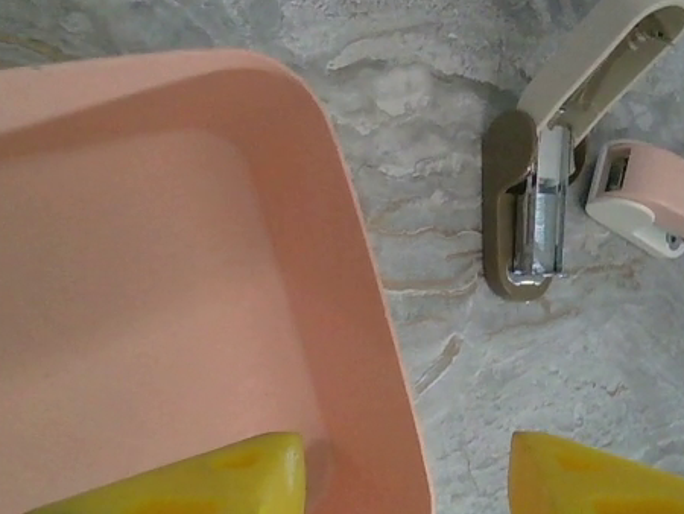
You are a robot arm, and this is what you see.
Would you say the salmon-pink rectangular plastic tray at <368, 317> sits under 10 cm away from the camera? Answer yes or no.

no

Looking at this photo, what's the depth of the small pink-and-white block at <672, 198> (centimetres)? Leave out the unit.

20.8

i need the depth for the mini stapler at <543, 203>
I need it in centimetres. Leave out the unit.

19.7

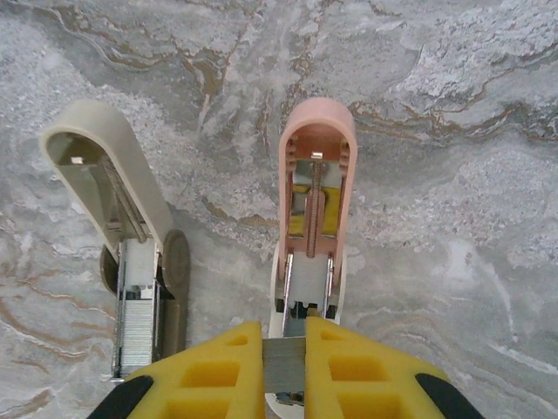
Would you say the staples at <284, 371> sits under 5 cm away from the camera? Answer yes or no.

no

Looking at this photo, what's the depth of the spot at pixel <40, 275> (centimetres)? Leave out the unit.

15.7

i need the depth for the channel at <307, 284>
I need it in centimetres. Leave out the unit.

12.6

